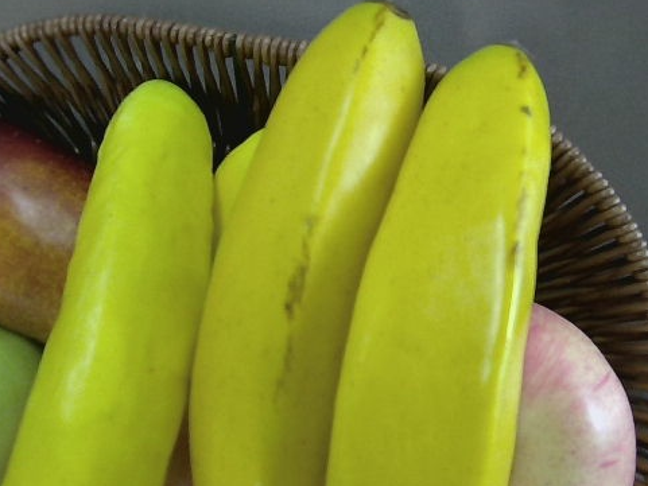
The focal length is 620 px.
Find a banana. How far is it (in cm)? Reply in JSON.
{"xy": [430, 380], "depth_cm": 12.2}
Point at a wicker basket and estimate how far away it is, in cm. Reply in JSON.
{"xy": [59, 74], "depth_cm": 24.0}
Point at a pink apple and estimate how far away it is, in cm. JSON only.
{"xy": [574, 465], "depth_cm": 15.5}
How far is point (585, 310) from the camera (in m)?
0.214
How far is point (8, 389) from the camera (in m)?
0.204
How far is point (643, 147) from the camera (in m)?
0.235
